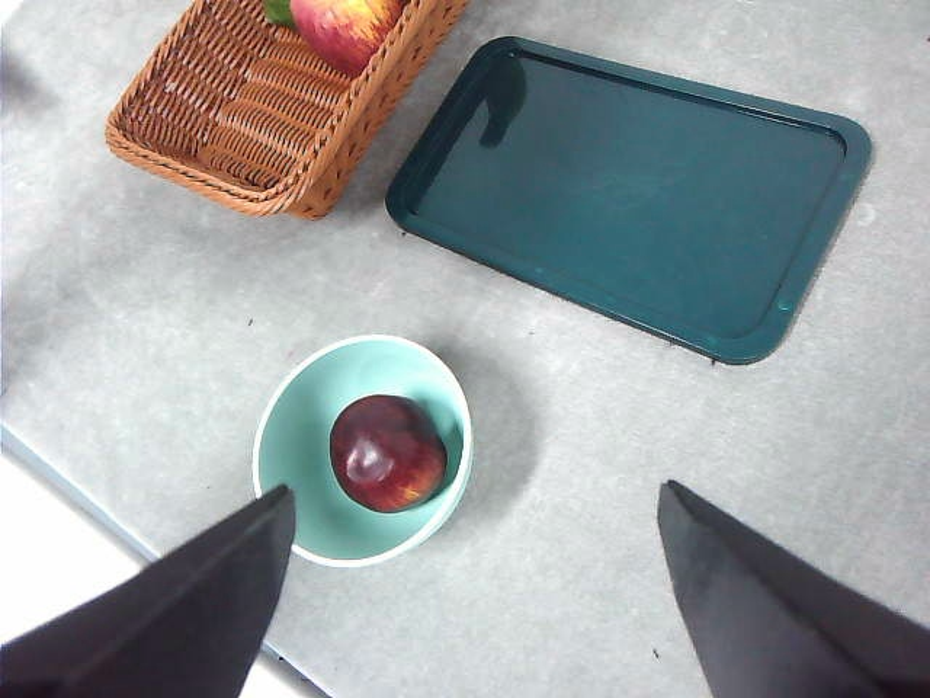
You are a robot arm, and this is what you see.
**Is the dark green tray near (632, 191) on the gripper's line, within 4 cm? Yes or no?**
No.

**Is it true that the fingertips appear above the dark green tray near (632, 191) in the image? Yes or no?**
No.

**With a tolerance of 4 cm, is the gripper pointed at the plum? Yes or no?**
No.

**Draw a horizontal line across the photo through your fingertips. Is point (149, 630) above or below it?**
Below.

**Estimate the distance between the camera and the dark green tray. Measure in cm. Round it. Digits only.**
40

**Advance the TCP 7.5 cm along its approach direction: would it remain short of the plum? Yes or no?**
Yes.

